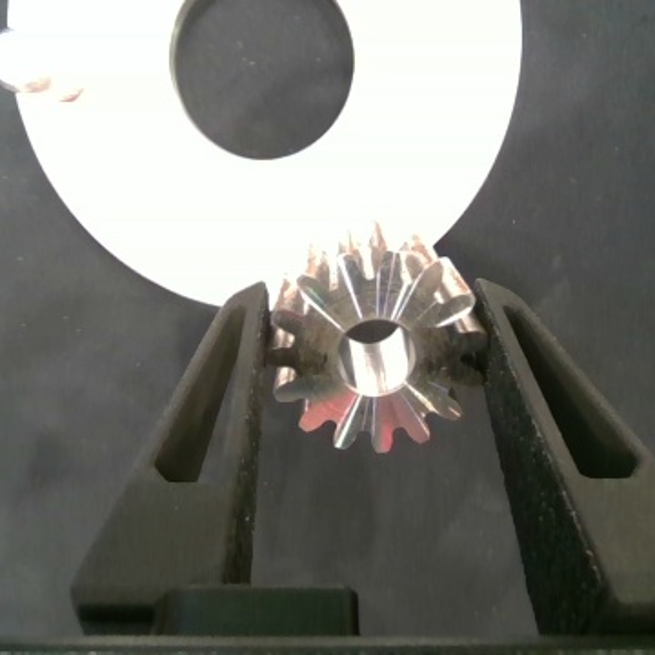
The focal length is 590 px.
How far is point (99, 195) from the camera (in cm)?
17.0
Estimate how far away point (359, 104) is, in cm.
16.1
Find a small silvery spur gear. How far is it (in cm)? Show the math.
Location: (375, 366)
Edge pixels: (338, 447), (406, 243)
Apparent size = √((406 - 338)² + (447 - 243)²) = 215 px
Actual size ≈ 4.3 cm
Distance from the camera = focal length · actual size / apparent size = 590 · 4.3 / 215 = 11.8 cm
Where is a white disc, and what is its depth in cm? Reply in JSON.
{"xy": [210, 217], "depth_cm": 17.1}
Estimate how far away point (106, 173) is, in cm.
16.8
